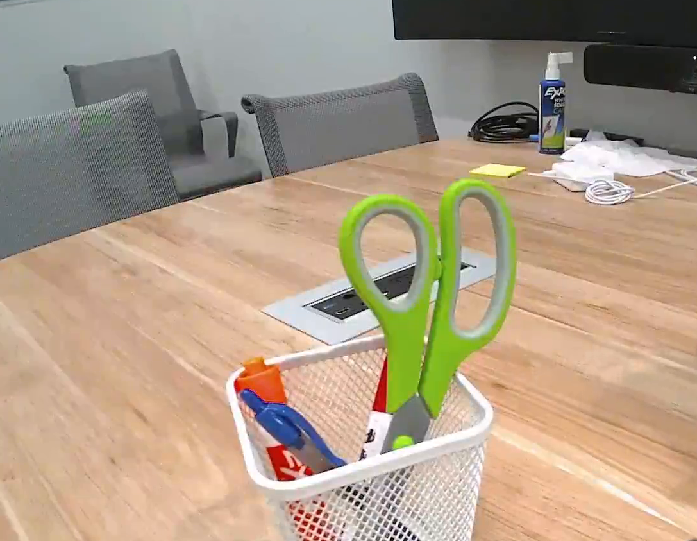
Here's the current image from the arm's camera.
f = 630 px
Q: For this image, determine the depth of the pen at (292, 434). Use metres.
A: roughly 0.257 m
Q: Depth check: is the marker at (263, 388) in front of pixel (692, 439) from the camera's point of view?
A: yep
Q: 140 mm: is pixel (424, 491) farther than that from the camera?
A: yep
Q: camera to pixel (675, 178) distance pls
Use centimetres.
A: roughly 99.9 cm
